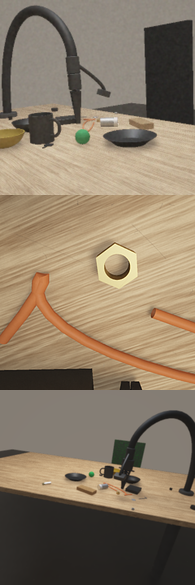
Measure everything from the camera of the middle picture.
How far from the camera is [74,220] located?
9.3cm

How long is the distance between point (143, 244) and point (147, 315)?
42mm

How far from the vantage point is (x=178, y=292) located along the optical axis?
101 millimetres

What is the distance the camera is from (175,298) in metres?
0.102

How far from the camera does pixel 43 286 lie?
9.9 centimetres

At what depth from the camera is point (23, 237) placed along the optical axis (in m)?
0.098

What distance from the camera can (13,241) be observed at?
9.9cm

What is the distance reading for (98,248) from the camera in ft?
0.316

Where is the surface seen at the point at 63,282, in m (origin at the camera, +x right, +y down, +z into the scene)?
(-0.019, -0.005, 0.104)

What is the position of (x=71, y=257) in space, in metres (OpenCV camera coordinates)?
(-0.014, -0.018, 0.099)

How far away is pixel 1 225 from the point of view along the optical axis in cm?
9.6

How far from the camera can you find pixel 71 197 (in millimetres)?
90

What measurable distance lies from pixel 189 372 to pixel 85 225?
115 millimetres

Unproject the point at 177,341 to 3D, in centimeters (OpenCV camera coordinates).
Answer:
(5.1, 3.1, 11.1)

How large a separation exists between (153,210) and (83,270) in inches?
1.83
